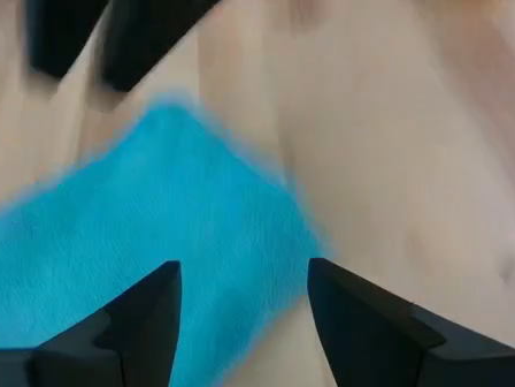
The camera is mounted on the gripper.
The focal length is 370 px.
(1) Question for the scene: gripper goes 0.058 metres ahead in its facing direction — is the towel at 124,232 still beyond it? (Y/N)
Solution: Y
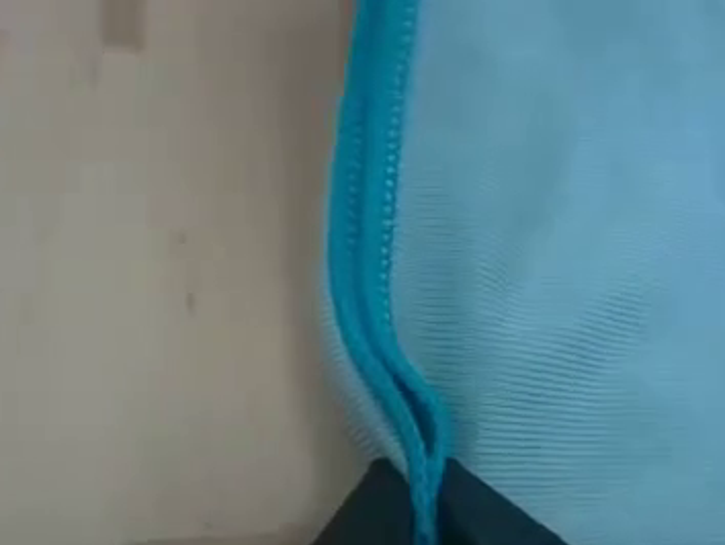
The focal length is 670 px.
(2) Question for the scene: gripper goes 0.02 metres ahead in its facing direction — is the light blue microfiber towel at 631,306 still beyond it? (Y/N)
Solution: Y
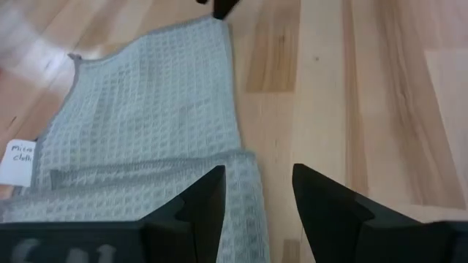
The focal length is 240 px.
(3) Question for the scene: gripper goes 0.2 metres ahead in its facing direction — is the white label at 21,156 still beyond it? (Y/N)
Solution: N
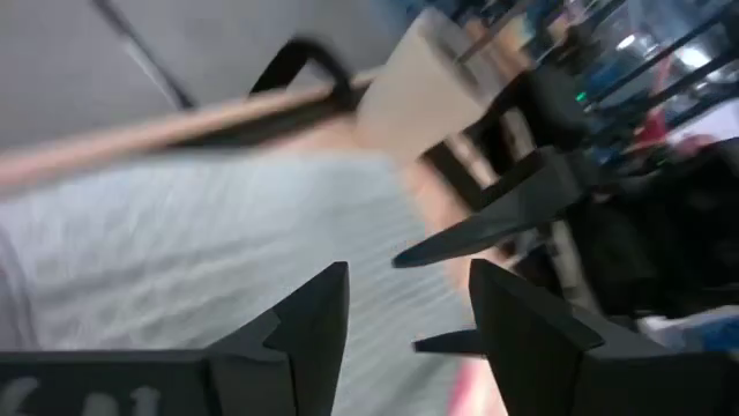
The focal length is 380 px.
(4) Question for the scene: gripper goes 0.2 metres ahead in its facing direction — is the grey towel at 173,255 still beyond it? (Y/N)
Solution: N
